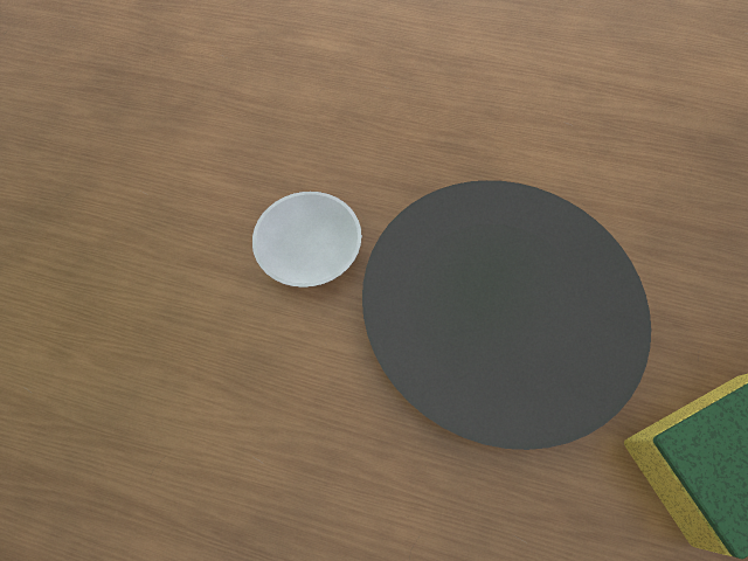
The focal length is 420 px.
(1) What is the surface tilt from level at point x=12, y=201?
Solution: 0 deg
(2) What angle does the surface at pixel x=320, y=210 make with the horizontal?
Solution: 39 deg
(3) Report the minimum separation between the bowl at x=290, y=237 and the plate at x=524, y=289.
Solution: 0.01m
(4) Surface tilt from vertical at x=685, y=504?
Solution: 1 deg
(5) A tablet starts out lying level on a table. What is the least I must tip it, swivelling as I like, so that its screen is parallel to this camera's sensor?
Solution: 24 deg
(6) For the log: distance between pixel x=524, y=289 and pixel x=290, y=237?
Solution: 0.19m
